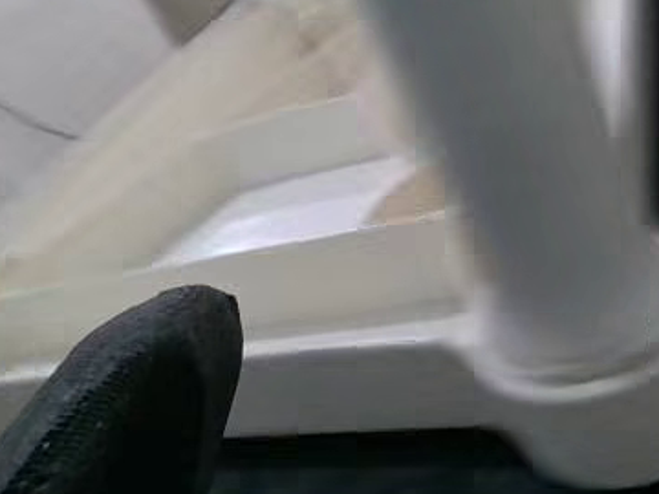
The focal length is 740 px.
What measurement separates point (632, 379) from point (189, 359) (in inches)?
3.48

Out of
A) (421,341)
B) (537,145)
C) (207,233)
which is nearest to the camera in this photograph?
(537,145)

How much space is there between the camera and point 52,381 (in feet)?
0.250

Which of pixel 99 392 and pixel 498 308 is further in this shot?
pixel 498 308

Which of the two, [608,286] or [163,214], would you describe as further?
[163,214]

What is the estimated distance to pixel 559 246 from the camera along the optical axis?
13.0 centimetres

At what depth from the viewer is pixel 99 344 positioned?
80 millimetres

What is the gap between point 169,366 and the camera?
8.2cm

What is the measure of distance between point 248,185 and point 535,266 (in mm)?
268

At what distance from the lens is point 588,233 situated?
5.11 inches

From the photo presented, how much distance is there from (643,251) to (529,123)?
39mm

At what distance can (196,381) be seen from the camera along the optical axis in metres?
0.087

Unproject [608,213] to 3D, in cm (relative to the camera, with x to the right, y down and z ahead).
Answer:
(5.1, -0.6, 13.0)

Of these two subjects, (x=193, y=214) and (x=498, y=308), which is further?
(x=193, y=214)

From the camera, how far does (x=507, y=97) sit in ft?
0.381

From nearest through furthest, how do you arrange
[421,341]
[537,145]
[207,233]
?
1. [537,145]
2. [421,341]
3. [207,233]

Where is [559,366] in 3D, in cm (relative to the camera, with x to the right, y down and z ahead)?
(4.5, 2.4, 14.3)

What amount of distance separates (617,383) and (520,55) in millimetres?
65

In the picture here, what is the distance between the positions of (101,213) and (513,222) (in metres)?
0.290

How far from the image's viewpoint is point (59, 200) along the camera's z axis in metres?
0.421

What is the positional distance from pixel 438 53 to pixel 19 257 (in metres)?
0.307

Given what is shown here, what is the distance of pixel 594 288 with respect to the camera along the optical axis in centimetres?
13.4

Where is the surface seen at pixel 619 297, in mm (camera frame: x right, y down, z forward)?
(55, 10, 136)
